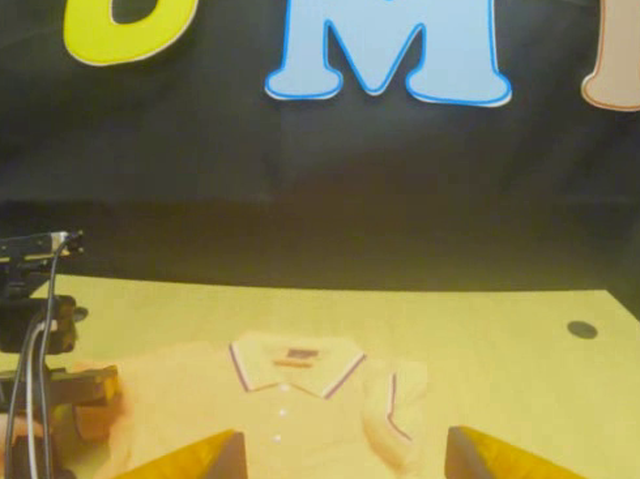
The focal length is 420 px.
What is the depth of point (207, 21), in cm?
49.7
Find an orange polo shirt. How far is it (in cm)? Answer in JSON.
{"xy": [318, 394], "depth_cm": 46.1}
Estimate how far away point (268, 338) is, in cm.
55.8
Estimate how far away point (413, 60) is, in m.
0.52
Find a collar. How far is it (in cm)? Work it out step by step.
Position in the image: (276, 359)
Opposite edges: (233, 360), (354, 369)
Size in the image = sqrt((354 - 233)^2 + (369 - 360)^2) = 121 px
Physical size ≈ 15.4 cm
Distance = focal length * physical size / size in the image = 420 * 15.4 / 121 = 53.5 cm
